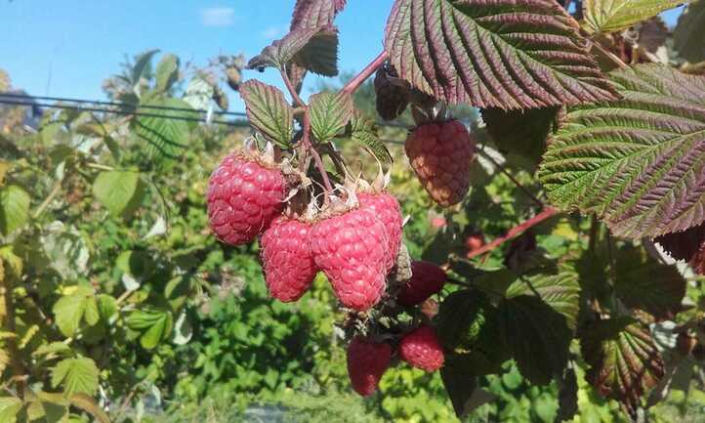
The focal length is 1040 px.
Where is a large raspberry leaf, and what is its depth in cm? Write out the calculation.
Location: (621, 359)
Endpoints: (601, 320), (639, 402)
Size in the image = √((639 - 601)² + (402 - 320)²) = 90 px
True size ≈ 3.3 cm
Distance = focal length × true size / size in the image = 1040 × 3.3 / 90 = 38.1 cm
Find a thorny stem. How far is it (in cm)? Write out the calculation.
Location: (515, 232)
Endpoints: (468, 257), (556, 209)
Size in the image = √((556 - 468)² + (257 - 209)²) = 100 px
True size ≈ 4.1 cm
Distance = focal length × true size / size in the image = 1040 × 4.1 / 100 = 42.6 cm
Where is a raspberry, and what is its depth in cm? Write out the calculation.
Location: (352, 256)
Endpoints: (342, 214), (365, 309)
Size in the image = √((365 - 342)² + (309 - 214)²) = 98 px
True size ≈ 2.5 cm
Distance = focal length × true size / size in the image = 1040 × 2.5 / 98 = 26.5 cm
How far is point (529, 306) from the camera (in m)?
0.36
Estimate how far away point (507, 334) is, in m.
0.35
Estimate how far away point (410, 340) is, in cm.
34.9
